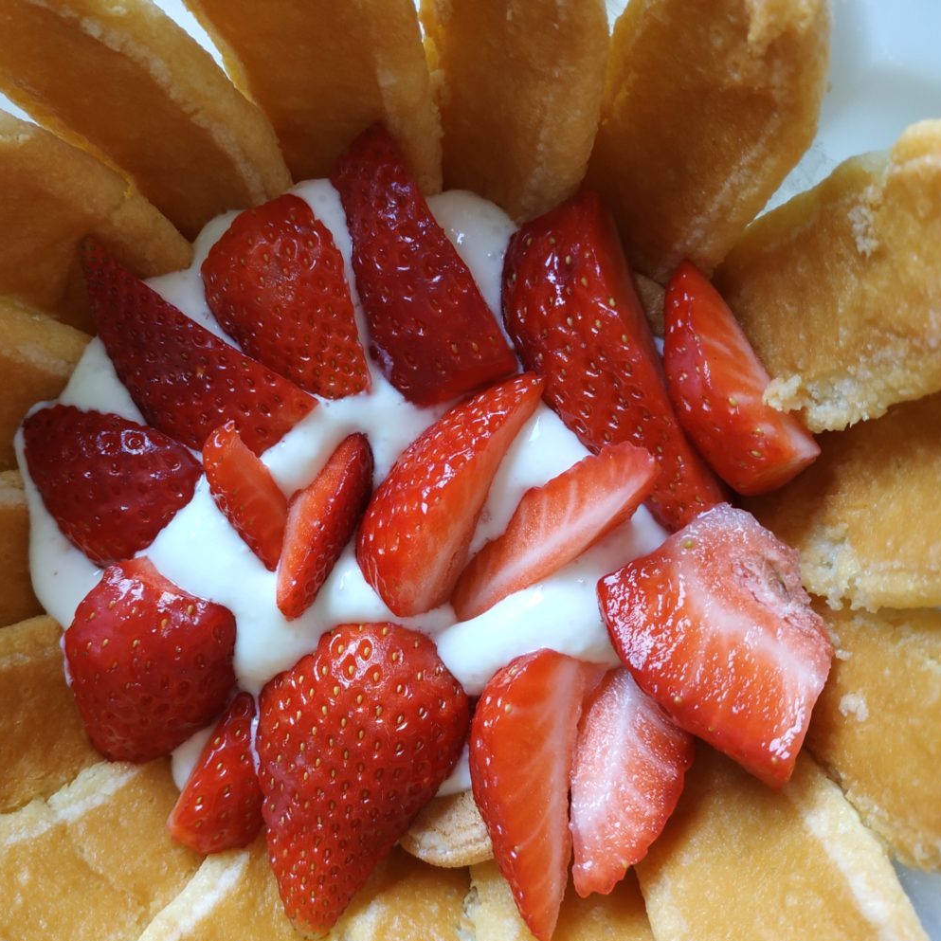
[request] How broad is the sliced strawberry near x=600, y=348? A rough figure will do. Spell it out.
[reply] Two centimetres
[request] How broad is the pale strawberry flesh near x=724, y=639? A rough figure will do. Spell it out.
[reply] Three centimetres
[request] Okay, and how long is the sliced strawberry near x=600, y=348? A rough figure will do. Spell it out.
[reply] Six centimetres
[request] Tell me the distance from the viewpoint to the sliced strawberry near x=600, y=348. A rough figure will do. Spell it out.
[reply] Twenty-five centimetres
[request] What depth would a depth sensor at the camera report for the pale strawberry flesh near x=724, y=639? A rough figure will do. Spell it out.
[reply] Twenty-four centimetres
